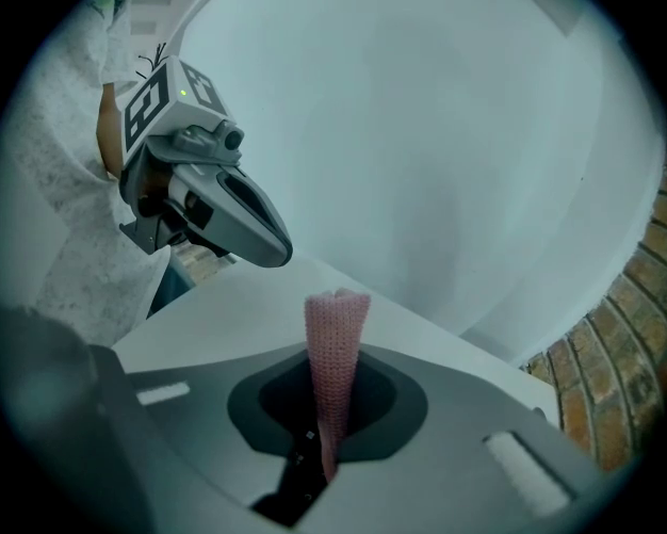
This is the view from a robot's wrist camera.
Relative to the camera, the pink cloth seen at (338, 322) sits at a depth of 7.5 cm.
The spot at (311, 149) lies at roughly 32.8 cm from the camera.
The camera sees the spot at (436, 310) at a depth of 33.6 cm.
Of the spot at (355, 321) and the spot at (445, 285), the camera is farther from the spot at (445, 285).
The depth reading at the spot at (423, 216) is 27.3 cm.
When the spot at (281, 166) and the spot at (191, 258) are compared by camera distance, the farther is the spot at (191, 258).
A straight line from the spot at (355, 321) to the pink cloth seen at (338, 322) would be 0.9 cm long.
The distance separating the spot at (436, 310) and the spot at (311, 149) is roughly 48.2 cm.
